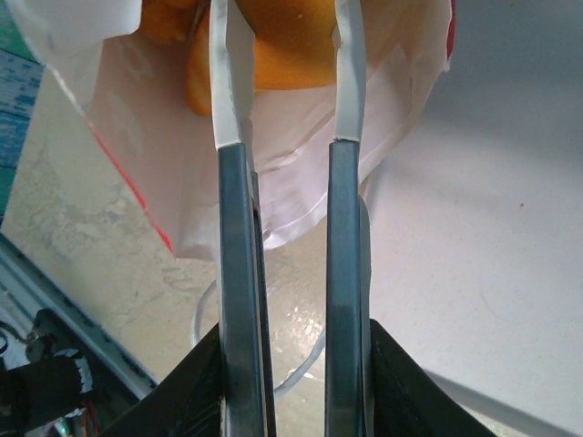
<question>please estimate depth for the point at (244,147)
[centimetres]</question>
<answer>Approx. 8.8 cm.</answer>
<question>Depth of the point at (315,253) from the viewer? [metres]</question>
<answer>Approx. 0.275 m.</answer>
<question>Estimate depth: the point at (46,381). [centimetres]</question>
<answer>Approx. 34.7 cm.</answer>
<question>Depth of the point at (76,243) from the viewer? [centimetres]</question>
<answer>Approx. 41.5 cm.</answer>
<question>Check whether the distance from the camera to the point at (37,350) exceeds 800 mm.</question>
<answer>No.</answer>
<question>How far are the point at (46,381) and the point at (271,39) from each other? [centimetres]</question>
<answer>Approx. 39.1 cm.</answer>
